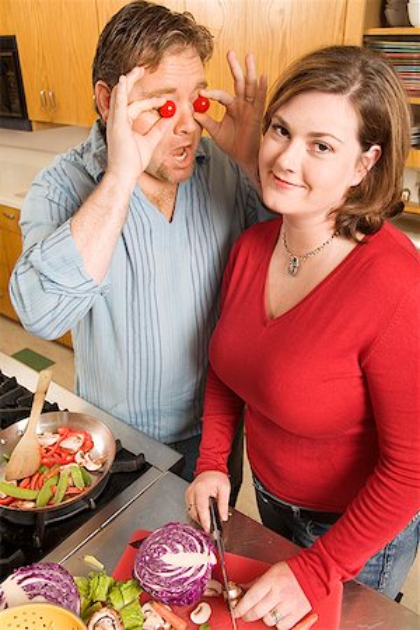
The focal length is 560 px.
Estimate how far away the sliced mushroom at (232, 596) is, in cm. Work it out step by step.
Endpoints: (239, 585), (227, 602)
True span ≈ 3.0 cm
Apparent span = √((239 − 227)² + (602 − 585)²) = 21 px
Distance from the camera = focal length × true span ÷ apparent span = 560 × 3.0 ÷ 21 = 80.0 cm
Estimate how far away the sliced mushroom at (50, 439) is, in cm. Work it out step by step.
Endpoints: (38, 439), (59, 439)
True span ≈ 4.0 cm
Apparent span = 59 − 38 = 21 px
Distance from the camera = focal length × true span ÷ apparent span = 560 × 4.0 ÷ 21 = 106.7 cm
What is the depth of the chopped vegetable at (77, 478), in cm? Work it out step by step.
Endpoints: (74, 464), (80, 489)
True span ≈ 4.6 cm
Apparent span = √((80 − 74)² + (489 − 464)²) = 26 px
Distance from the camera = focal length × true span ÷ apparent span = 560 × 4.6 ÷ 26 = 99.1 cm
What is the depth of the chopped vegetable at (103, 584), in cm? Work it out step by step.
Endpoints: (102, 571), (102, 601)
True span ≈ 4.1 cm
Apparent span = 601 − 571 = 30 px
Distance from the camera = focal length × true span ÷ apparent span = 560 × 4.1 ÷ 30 = 76.5 cm
